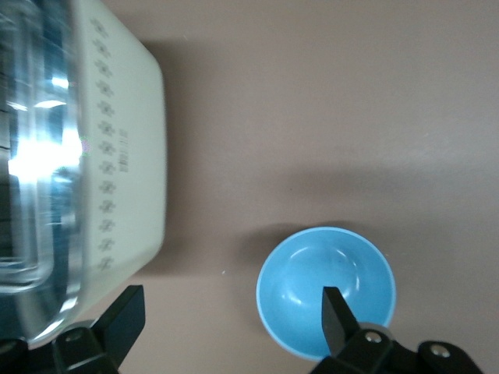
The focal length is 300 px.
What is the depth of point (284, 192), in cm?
33.4
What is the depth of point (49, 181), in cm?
16.6
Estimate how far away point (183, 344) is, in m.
0.347
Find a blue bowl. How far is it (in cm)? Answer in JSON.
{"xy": [317, 257], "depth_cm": 32.4}
